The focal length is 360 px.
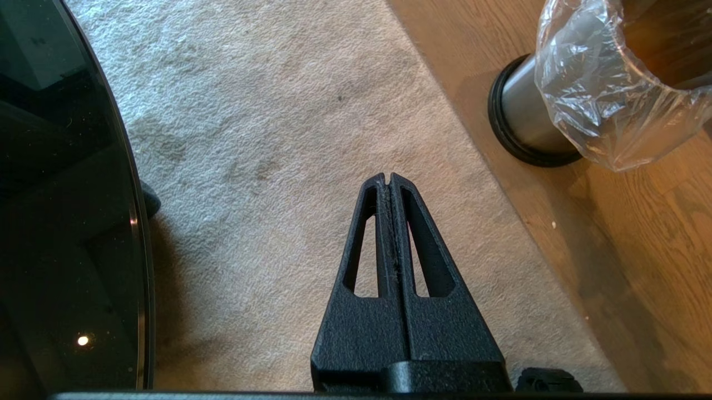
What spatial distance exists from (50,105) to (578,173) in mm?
785

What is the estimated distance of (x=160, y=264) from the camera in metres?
0.65

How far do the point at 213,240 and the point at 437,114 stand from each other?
48.1 centimetres

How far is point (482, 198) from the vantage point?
0.69 metres

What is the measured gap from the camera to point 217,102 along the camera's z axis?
0.69 metres

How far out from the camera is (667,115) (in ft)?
1.34

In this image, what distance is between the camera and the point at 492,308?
66.6 cm

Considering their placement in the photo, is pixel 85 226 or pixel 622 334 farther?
pixel 622 334

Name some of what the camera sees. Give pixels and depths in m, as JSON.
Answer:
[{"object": "glossy black round table", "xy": [67, 194], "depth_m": 0.231}, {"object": "trash bin", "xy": [520, 119], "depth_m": 0.653}]

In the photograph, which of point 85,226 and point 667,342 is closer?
point 85,226

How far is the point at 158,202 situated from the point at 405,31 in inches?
22.41

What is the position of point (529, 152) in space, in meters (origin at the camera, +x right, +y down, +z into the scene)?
(0.323, -0.108, 0.688)

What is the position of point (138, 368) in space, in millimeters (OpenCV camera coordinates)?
(-133, 96, 219)

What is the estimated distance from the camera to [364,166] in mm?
688

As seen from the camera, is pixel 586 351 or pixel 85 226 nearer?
pixel 85 226

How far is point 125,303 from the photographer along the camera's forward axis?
22.4 centimetres

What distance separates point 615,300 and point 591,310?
0.05m

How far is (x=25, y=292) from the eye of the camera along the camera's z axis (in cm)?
22.2
